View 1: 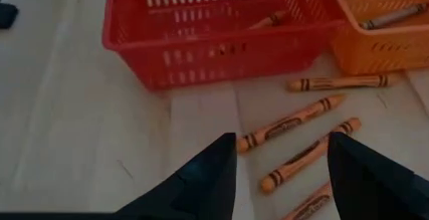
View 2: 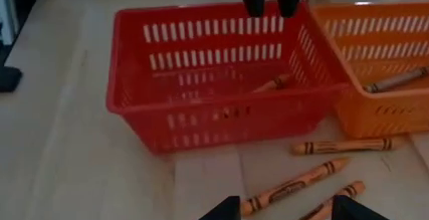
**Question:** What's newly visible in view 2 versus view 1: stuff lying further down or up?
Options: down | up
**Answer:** up

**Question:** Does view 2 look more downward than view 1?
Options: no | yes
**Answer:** no

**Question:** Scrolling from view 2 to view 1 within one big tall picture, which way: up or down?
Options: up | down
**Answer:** down

